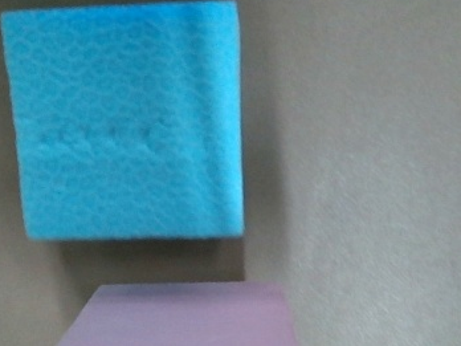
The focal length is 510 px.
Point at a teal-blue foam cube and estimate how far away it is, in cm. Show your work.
Position in the image: (126, 90)
Edge pixels: (119, 7), (129, 238)
Apparent span = √((129 - 119)² + (238 - 7)²) = 231 px
True span ≈ 6.1 cm
Distance from the camera = focal length × true span / apparent span = 510 × 6.1 / 231 = 13.5 cm
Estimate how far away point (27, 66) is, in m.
0.136
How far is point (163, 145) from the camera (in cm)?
13.9
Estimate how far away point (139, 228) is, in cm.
14.1
